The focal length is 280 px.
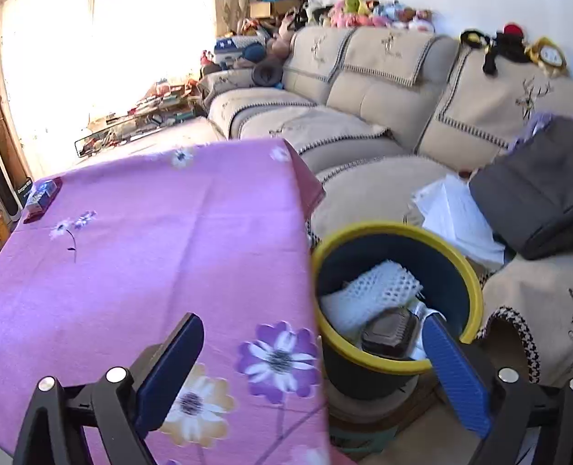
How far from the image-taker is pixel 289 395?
191mm

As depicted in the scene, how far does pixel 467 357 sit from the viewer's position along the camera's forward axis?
0.070 meters

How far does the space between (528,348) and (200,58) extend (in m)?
3.044

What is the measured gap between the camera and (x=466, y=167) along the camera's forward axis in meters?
0.891

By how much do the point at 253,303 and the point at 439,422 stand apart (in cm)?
85.8

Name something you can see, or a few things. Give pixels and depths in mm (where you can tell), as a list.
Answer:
- dark blue bin (452, 289): 344 mm
- pink-purple tablecloth (141, 270): 293 mm
- beige sofa (361, 92): 1325 mm
- grey backpack (553, 188)

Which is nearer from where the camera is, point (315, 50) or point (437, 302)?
point (437, 302)

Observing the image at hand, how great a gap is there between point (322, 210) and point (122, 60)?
257.2 cm

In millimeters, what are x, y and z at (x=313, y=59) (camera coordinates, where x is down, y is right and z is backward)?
(-1178, 155, -1653)

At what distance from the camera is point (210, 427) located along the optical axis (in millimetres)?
171

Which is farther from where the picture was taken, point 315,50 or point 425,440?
point 315,50

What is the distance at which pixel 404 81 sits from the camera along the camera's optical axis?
1087 mm

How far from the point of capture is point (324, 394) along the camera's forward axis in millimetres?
192

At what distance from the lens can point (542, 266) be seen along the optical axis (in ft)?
1.275

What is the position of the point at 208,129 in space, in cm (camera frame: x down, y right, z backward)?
(-82.4, -63.8, -209.6)

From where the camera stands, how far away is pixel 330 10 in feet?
5.182

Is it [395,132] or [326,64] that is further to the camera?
[326,64]

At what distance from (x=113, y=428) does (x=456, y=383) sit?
10.0 cm
